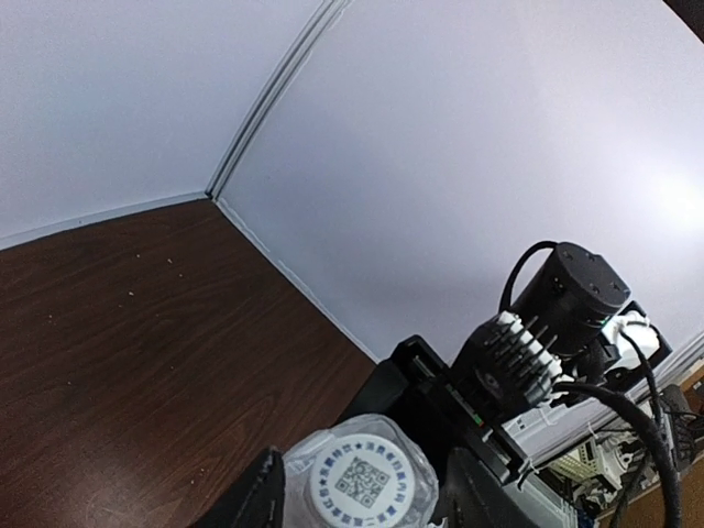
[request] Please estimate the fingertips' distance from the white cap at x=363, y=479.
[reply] 0.005 m
